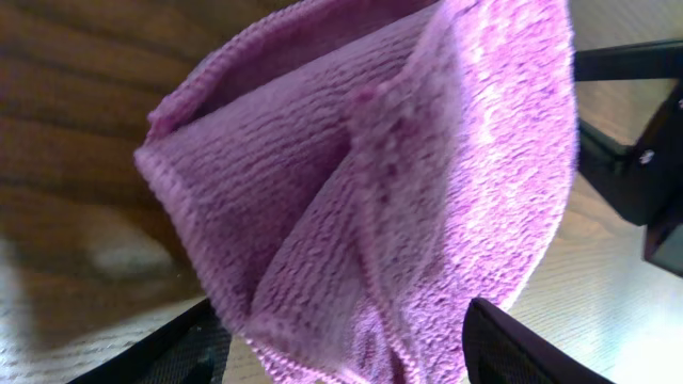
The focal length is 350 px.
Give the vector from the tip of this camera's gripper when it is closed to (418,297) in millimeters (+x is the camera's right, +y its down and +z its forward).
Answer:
(25, 0, 17)

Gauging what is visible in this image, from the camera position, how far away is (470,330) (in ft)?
0.297

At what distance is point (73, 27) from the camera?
0.245 ft

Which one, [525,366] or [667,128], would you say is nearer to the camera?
[525,366]

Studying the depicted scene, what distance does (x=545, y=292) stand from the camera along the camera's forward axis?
0.252 metres

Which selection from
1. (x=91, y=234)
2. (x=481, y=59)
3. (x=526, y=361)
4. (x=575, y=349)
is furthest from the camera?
(x=575, y=349)

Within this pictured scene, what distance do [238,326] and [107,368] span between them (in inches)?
0.92

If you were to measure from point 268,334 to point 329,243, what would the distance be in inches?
0.88

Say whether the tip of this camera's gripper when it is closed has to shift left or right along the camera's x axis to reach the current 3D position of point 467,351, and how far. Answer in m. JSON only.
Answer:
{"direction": "right", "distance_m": 0.034}

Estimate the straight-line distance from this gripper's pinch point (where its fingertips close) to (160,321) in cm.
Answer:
5.2

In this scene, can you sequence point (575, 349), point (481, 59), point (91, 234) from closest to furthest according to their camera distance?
point (91, 234), point (481, 59), point (575, 349)

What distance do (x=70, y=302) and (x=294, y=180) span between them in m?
0.065

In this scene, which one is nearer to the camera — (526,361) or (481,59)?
(526,361)

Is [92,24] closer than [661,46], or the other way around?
[92,24]

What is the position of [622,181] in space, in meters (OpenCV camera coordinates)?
(0.106, -0.004, 0.130)

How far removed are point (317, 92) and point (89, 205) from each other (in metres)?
0.061

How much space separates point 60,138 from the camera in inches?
3.04

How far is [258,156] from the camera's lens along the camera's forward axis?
0.071 m

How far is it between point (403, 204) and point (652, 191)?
0.330 ft

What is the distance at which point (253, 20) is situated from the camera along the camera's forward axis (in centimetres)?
9.6

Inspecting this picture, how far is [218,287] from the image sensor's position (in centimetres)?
7.1

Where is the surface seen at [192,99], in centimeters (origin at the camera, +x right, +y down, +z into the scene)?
(-3.4, -2.1, 7.8)

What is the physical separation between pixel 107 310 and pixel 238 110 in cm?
6.5

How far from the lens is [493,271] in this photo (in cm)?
13.5

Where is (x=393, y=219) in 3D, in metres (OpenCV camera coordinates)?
(0.012, 0.007, 0.086)

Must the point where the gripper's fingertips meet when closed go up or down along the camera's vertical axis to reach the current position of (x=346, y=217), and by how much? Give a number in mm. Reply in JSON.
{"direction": "up", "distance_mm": 28}

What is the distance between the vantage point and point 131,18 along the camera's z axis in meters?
0.080
